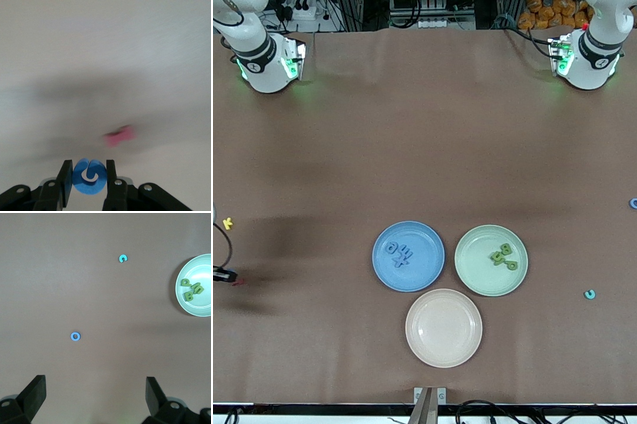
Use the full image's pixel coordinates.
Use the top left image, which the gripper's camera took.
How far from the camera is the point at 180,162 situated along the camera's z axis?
8.14 inches

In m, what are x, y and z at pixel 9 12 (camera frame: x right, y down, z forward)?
(-0.106, -0.103, 0.183)

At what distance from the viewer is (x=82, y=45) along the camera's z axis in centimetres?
18.7

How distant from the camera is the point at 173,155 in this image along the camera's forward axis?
0.674 feet

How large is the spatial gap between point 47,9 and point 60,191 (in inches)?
7.04

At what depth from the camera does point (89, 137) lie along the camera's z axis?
0.207m

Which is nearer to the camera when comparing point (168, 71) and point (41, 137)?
point (168, 71)

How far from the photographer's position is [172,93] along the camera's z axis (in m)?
0.192

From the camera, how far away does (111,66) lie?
190 millimetres

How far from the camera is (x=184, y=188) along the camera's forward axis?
21.3 centimetres

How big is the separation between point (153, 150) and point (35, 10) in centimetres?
20.8

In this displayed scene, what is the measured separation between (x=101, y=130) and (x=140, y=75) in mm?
78

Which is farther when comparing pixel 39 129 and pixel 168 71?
pixel 39 129

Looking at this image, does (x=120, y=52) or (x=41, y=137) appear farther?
(x=41, y=137)

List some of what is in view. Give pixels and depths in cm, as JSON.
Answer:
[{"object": "dark red letter", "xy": [119, 136], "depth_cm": 20.5}, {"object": "small blue letter", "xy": [89, 176], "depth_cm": 14.5}]

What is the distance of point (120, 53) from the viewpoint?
187mm

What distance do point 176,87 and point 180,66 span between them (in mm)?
22

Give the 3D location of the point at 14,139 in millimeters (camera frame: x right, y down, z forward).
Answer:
(-117, 44, 214)
